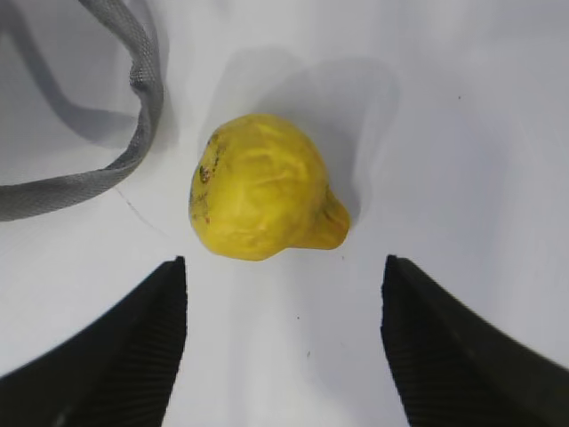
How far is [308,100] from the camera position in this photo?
0.271m

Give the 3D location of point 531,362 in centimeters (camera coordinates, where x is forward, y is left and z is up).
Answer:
(7.2, -4.0, -2.7)

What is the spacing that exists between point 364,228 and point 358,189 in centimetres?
2.6

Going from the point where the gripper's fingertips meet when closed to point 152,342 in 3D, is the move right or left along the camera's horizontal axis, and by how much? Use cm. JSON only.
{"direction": "left", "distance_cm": 2.7}

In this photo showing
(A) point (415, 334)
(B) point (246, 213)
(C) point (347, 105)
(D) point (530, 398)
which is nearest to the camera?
(D) point (530, 398)

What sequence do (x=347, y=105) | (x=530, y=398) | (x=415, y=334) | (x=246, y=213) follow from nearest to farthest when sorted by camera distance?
(x=530, y=398)
(x=415, y=334)
(x=246, y=213)
(x=347, y=105)

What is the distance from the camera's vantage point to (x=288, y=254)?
28.5cm

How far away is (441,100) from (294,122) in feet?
0.302

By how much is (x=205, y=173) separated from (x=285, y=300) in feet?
0.364

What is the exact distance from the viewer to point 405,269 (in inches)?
4.26

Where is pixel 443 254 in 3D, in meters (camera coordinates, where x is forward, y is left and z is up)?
(0.286, -0.102, -0.038)

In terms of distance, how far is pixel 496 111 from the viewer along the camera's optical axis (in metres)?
0.274

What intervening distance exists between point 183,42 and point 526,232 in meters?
0.248

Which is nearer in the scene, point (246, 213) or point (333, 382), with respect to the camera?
point (246, 213)

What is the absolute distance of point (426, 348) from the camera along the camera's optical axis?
9.0cm

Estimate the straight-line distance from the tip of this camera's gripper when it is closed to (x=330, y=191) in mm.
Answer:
146

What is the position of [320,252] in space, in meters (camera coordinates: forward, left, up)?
(0.285, -0.022, -0.036)

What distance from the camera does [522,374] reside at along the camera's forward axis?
6.8 centimetres

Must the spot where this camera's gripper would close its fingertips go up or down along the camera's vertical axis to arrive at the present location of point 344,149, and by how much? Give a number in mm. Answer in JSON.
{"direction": "up", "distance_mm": 55}

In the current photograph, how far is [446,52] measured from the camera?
0.269 m

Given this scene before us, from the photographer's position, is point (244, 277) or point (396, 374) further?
point (244, 277)

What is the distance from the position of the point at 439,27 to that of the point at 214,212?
177mm

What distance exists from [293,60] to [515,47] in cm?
13.6

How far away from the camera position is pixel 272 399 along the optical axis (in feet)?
0.975

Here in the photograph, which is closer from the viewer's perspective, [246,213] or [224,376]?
[246,213]

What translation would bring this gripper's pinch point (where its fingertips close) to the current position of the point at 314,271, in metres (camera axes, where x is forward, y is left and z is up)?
(0.165, -0.019, -0.023)

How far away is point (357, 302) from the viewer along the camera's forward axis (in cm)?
29.0
